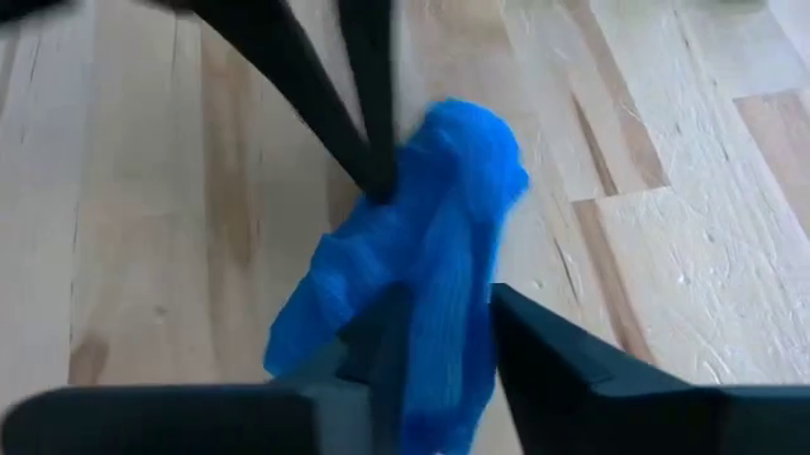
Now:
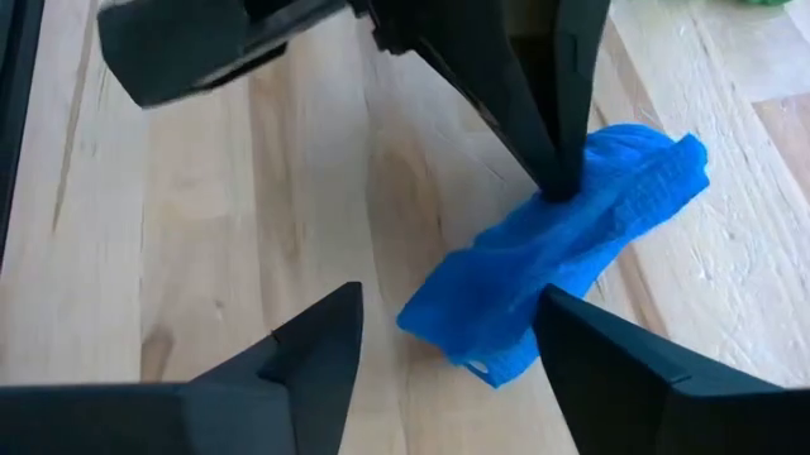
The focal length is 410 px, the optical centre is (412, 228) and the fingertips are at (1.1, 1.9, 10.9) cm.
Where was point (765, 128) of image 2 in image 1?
[746, 125]
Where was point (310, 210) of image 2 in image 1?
[265, 210]
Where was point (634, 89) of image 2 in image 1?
[615, 82]
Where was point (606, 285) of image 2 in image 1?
[581, 288]
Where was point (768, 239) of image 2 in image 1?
[748, 241]
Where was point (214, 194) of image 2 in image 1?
[159, 189]
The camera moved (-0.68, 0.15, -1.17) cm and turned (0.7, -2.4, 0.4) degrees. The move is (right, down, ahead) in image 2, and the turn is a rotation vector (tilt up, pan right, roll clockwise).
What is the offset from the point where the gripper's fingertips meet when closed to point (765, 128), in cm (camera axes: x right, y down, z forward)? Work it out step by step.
Match in image 1: (746, 125)
Lens distortion: small
Without the rotation = (746, 125) rotated by (-0.7, 2.4, -0.4) degrees = (774, 124)
Disparity in x = 774 − 765 = 9 px, too small to triangulate
Estimated depth ≈ 17.5 cm
Right of the camera ≈ 15.3 cm
Down from the camera ≈ -4.4 cm
Offset = (right, down, depth) − fingertips = (15.3, -4.4, 17.5) − (1.1, 1.9, 10.9) = (14.2, -6.3, 6.6) cm
Between the fingers? no
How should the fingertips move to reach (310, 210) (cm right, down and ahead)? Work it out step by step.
Match in image 1: (265, 210)
Lens distortion: small
Without the rotation = (265, 210) rotated by (-0.7, 2.4, -0.4) degrees = (284, 216)
Disparity in x = 284 − 310 = -26 px
Pixels from centre = 284 − 412 = -128 px
Depth = (focal length × move right − pixels from centre × move ahead) ÷ disparity = (410 × (-0.68) − (-128) × (-1.17)) ÷ (-26) = (-278.8 − 149.76) ÷ (-26) = -428.56 ÷ (-26) = 16.5 cm
Right of the camera = (x − centre x) × depth ÷ focal length = (310 − 412) × 16.5 ÷ 410 = -4.1 cm
Down from the camera = (y − centre y) × depth ÷ focal length = (210 − 228) × 16.5 ÷ 410 = -0.7 cm
Offset = (right, down, depth) − fingertips = (-4.1, -0.7, 16.5) − (1.1, 1.9, 10.9) = (-5.2, -2.6, 5.6) cm
Between the fingers? no
